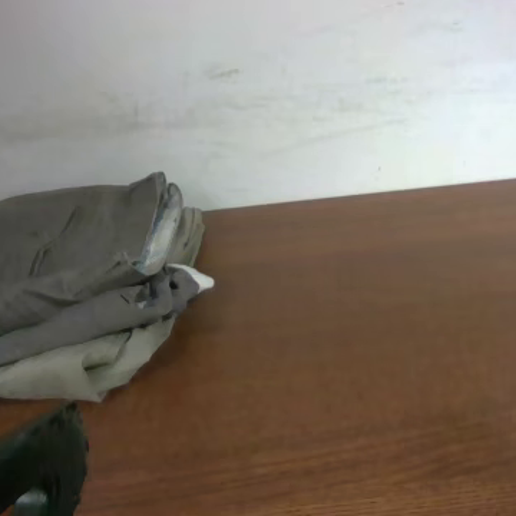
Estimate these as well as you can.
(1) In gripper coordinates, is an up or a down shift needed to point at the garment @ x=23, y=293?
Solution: You'd move down.
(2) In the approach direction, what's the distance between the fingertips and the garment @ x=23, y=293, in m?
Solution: Roughly 0.226 m.
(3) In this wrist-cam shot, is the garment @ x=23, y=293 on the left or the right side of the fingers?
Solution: The answer is left.
